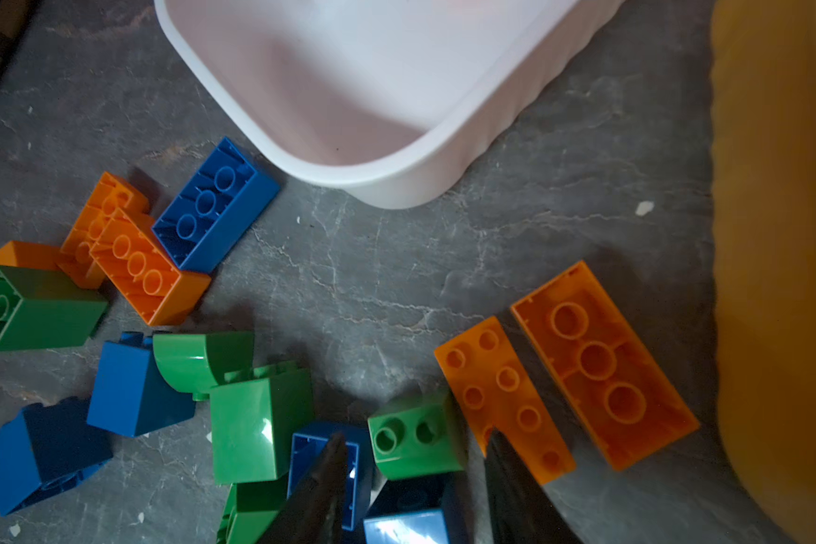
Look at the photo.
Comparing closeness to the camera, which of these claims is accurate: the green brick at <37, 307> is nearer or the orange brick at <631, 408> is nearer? The orange brick is nearer
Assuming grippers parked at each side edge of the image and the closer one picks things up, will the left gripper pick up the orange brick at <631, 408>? No
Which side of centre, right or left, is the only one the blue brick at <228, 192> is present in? Left
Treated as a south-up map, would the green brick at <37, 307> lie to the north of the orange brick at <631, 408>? No
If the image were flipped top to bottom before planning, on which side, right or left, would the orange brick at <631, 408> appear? Right
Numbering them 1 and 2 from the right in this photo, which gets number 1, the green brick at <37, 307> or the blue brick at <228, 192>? The blue brick
